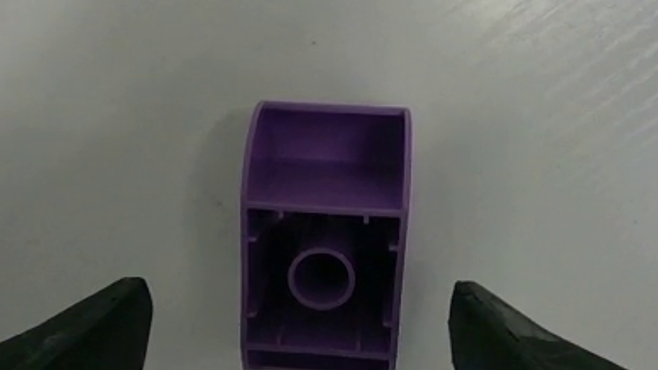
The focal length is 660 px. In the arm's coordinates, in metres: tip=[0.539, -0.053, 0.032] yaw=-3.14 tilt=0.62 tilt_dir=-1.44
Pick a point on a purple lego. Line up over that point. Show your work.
Purple lego: pixel (327, 178)
Spot straight below the gripper: (296, 294)
Error right in the picture ≈ 0.008 m
Error up in the picture ≈ 0.028 m
Picture right, in the arm's axes = (cos(yaw), sin(yaw)) = (cos(-3.14), sin(-3.14)) = (-1.000, -0.002)
Picture up, in the arm's axes = (-sin(yaw), cos(yaw)) = (0.002, -1.000)
Move = error right * picture right + error up * picture up = 0.008 * (-1.000, -0.002) + 0.028 * (0.002, -1.000) = (-0.008, -0.028) m
Goal = tip + move = (0.539, -0.053) + (-0.008, -0.028) = (0.531, -0.081) m
Length of the move = sqrt((-0.008)^2 + (-0.028)^2) = 0.029 m
Lined up already (within 0.02 m)? 0.029 >= 0.02, so no
